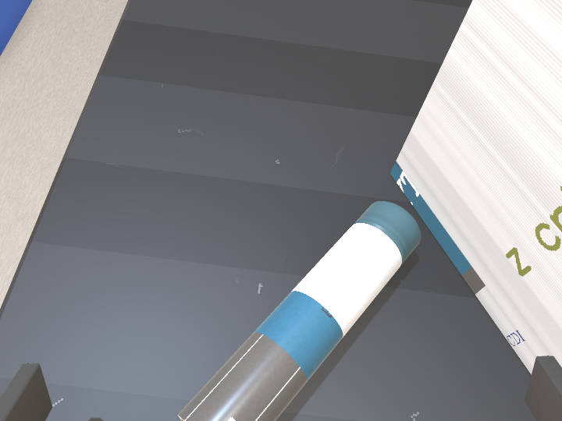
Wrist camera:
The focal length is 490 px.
(1) Which of these is closer to the viewer: the spot at 268,64 or the marker at 308,321?
Solution: The marker at 308,321.
(2) camera to the spot at 120,284 distance pls
[millimeters]
Solution: 117 millimeters.
(3) Depth estimate for the spot at 457,186, please. [millimeters]
Solution: 115 millimeters.
(4) Let me know the depth of the spot at 384,258. [millimeters]
Solution: 111 millimeters.
(5) How far away does the spot at 68,45 sit from the point where this was shot, in millimeters?
Solution: 1260 millimeters.
(6) I'd like to know the distance between the marker at 308,321 and the spot at 310,185. [millimeters]
Solution: 47 millimeters.
(7) I need to know if the spot at 310,185 is closer than 200 millimeters to the camera.
Solution: Yes.
